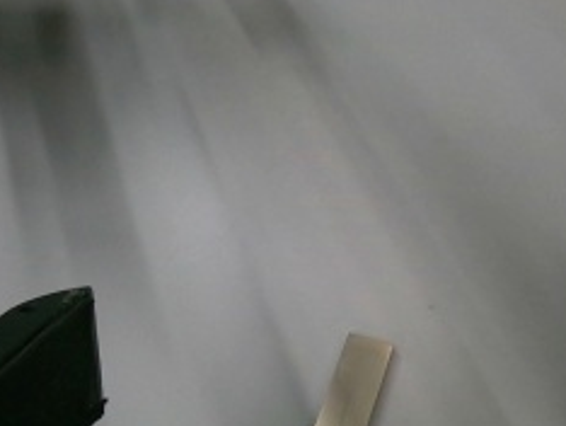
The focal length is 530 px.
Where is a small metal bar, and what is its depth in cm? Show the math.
Pixel: (347, 412)
Opposite edges: (325, 403), (368, 418)
Apparent size = √((368 − 325)² + (418 − 403)²) = 46 px
True size ≈ 1.1 cm
Depth = focal length × true size / apparent size = 530 × 1.1 / 46 = 12.7 cm
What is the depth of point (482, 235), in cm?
15.4
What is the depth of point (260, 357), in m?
0.145
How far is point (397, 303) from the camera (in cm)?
14.8
